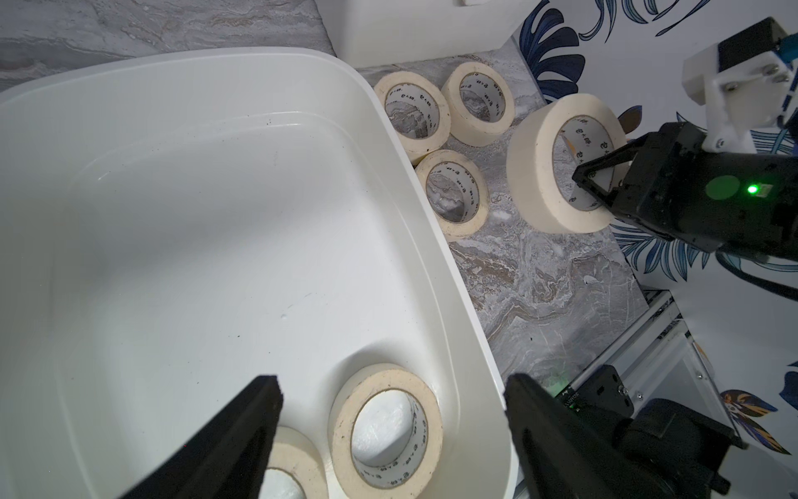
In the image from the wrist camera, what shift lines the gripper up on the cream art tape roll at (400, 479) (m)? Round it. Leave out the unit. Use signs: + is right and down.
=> 0.01, 0.23
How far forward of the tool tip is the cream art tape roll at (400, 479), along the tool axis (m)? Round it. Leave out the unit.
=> 0.08
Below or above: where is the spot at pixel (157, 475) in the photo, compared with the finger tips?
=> below
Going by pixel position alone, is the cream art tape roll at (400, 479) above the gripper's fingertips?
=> no
